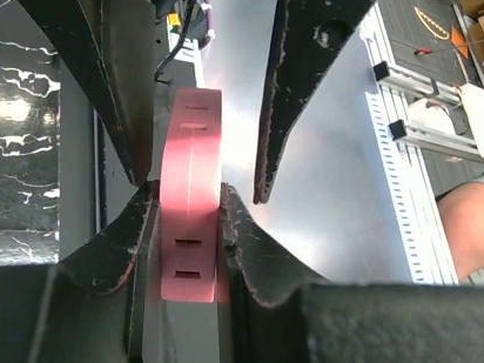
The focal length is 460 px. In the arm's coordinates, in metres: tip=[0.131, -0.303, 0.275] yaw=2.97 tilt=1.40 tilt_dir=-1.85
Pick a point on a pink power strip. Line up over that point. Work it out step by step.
Pink power strip: pixel (190, 168)
Where the gripper would land: (2, 301)
Gap right in the picture ≈ -0.014 m (as if seen from straight overhead; perspective puts the point's pixel right of the landing spot)
Gap up in the picture ≈ -0.001 m
Picture right, in the arm's axes = (cos(yaw), sin(yaw)) = (cos(2.97), sin(2.97)) = (-0.985, 0.171)
Picture up, in the arm's axes = (-sin(yaw), cos(yaw)) = (-0.171, -0.985)
Move = gap right × picture right + gap up × picture up = -0.014 × (-0.985, 0.171) + (-0.001) × (-0.171, -0.985) = (0.014, -0.001) m
Target = tip + move = (0.131, -0.303) + (0.014, -0.001) = (0.145, -0.304) m
Length of the move = √(0.014² + (-0.001)²) = 0.014 m
Lined up before moving (within 0.02 m)? 0.014 < 0.02, so yes
